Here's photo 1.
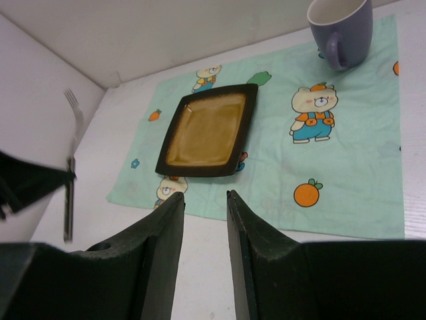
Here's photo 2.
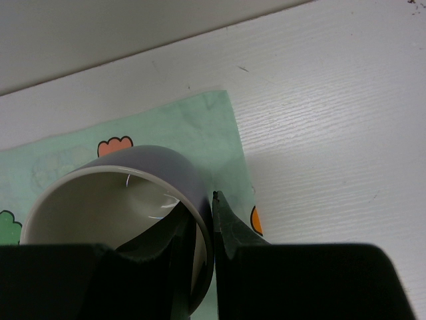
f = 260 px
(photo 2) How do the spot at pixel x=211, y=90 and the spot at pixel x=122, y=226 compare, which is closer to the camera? the spot at pixel x=122, y=226
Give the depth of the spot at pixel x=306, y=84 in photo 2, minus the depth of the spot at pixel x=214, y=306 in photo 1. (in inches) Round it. -6 inches
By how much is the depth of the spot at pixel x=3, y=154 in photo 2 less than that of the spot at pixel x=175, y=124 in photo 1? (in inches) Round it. 13 inches
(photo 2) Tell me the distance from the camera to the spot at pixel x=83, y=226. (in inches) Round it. 5 inches
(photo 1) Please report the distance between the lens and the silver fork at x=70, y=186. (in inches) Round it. 14 inches
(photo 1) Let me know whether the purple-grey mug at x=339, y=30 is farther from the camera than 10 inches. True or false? true
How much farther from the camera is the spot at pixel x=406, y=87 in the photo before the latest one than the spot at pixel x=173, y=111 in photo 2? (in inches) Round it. 6 inches
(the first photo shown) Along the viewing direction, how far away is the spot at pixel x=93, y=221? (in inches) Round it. 24 inches
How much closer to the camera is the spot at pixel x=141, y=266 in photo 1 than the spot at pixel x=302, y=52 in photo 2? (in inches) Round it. 5 inches
